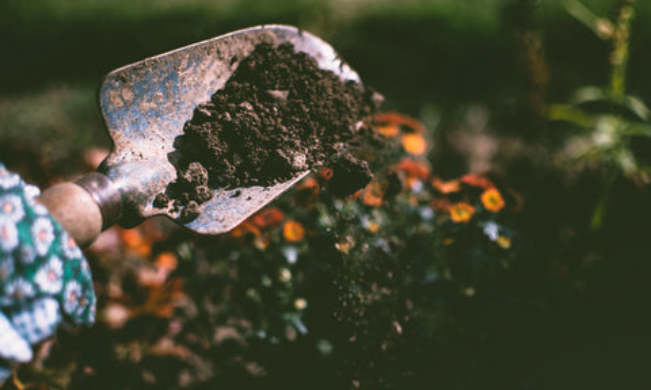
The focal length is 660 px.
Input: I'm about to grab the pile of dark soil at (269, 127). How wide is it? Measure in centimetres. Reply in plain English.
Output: The physical width of the pile of dark soil at (269, 127) comes out to 8.2 centimetres.
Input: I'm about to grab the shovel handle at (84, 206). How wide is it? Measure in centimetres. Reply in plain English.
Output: The physical width of the shovel handle at (84, 206) comes out to 3.8 centimetres.
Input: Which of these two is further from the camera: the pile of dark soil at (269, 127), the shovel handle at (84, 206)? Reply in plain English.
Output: When the pile of dark soil at (269, 127) and the shovel handle at (84, 206) are compared by camera distance, the farther is the pile of dark soil.
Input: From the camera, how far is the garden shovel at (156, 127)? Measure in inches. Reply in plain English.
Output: Seen from the camera, the garden shovel at (156, 127) lies at a depth of 16.9 inches.
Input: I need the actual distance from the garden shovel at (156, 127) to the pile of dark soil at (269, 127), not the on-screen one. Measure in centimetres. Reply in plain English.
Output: A string stretched from the garden shovel at (156, 127) to the pile of dark soil at (269, 127) would measure 7.3 centimetres.
